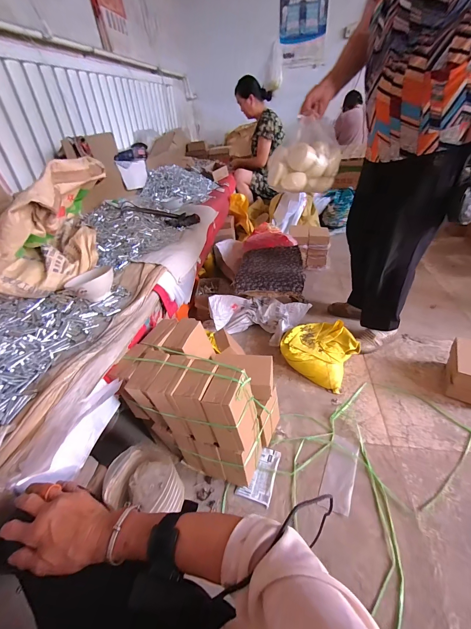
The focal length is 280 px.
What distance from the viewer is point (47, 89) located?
4.307 ft

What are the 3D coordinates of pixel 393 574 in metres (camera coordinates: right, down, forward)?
(0.361, 0.592, 0.629)

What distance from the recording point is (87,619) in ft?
1.205

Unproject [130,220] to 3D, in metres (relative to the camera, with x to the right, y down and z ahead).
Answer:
(-0.497, -0.447, 1.305)

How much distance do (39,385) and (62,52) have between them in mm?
1812

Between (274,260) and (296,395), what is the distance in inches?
26.20

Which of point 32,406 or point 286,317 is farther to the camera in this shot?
point 286,317

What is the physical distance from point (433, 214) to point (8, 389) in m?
1.218

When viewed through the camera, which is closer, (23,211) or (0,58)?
(23,211)

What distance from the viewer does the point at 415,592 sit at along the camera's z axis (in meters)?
0.609

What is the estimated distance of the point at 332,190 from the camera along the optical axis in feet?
7.219

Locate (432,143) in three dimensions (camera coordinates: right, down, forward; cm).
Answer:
(53.9, -46.7, 75.2)

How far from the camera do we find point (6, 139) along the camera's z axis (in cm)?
113.3

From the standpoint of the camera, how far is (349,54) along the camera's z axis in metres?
0.849

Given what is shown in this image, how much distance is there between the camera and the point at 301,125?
34.48 inches

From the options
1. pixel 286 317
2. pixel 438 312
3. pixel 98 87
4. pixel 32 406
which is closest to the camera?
pixel 32 406

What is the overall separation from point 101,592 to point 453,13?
1.301 m

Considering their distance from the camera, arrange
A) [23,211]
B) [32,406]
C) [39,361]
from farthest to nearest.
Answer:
[23,211] > [39,361] > [32,406]

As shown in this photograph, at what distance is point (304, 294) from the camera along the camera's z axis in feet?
5.334

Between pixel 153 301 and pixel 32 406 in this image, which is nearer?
pixel 32 406

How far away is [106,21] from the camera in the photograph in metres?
1.824

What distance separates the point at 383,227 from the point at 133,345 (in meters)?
0.902

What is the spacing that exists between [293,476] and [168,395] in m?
0.468
